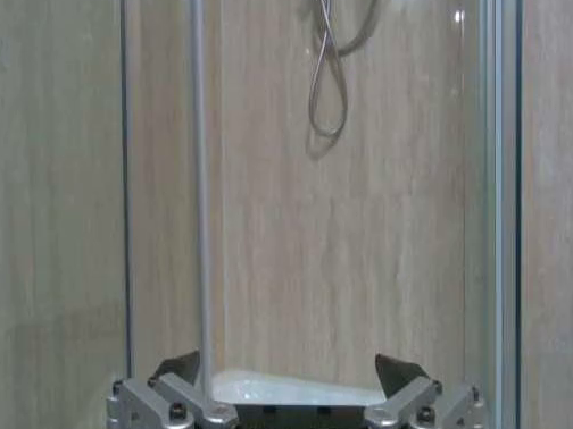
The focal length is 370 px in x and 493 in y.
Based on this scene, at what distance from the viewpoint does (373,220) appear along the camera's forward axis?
117.0 centimetres

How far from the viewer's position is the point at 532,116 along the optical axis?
1018 millimetres

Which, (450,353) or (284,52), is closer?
(450,353)

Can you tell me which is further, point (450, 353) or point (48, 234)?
point (450, 353)

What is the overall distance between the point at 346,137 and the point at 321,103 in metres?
0.122

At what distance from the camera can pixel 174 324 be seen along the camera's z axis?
3.576ft

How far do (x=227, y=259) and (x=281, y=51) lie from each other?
577mm

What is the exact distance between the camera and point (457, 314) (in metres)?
1.073

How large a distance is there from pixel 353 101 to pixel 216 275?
623 mm

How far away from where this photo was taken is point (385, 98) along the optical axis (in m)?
1.170

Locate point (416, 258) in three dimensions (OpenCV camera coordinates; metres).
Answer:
(0.390, 0.097, 1.120)

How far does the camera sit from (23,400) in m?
0.628

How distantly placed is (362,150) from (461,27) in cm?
37.2

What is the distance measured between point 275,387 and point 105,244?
28.39 inches

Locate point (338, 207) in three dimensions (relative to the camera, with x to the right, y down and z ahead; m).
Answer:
(0.169, -0.019, 1.210)

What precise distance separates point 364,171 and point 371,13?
0.373 metres

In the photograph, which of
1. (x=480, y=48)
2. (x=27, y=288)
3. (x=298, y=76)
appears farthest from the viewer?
(x=298, y=76)

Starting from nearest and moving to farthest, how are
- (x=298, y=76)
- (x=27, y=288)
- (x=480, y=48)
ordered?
(x=27, y=288), (x=480, y=48), (x=298, y=76)

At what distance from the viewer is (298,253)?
1.252 metres

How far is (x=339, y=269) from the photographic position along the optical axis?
47.31 inches

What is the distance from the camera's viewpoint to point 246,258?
1318 mm

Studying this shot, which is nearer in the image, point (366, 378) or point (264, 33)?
point (366, 378)

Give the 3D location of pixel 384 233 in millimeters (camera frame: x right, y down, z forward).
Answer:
(304, 43, 1156)
